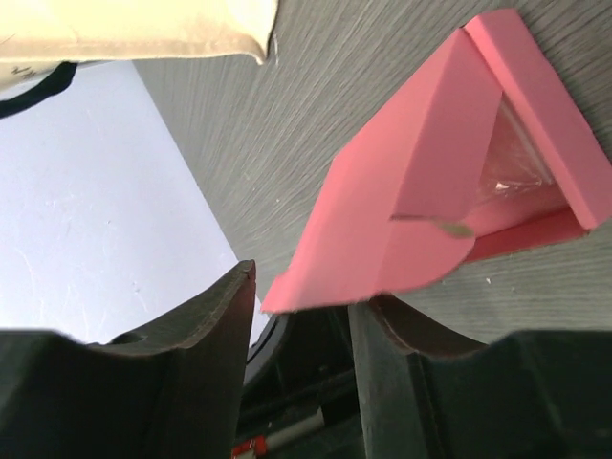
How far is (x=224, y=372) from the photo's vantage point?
88 mm

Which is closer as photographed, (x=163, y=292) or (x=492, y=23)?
(x=492, y=23)

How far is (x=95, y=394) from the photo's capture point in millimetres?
41

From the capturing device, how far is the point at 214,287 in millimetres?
116

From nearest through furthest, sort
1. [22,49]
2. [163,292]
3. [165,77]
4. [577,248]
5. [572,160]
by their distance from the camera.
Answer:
1. [572,160]
2. [577,248]
3. [22,49]
4. [165,77]
5. [163,292]

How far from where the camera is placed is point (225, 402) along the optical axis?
9.0 centimetres

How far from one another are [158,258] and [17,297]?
0.21m

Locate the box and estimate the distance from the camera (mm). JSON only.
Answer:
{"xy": [430, 191], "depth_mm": 111}

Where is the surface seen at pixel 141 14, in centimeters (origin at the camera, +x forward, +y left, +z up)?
(23.8, 10.7, 13.7)

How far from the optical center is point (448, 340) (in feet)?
0.25

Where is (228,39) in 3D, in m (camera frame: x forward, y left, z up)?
(0.266, 0.057, 0.136)

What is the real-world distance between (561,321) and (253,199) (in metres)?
0.34

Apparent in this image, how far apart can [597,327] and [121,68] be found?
79.1cm

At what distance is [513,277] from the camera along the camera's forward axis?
0.19 meters

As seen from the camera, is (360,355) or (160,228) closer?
(360,355)

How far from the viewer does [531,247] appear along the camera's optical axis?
0.17 meters

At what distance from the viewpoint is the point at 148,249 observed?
0.65 m

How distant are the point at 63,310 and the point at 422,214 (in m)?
0.66
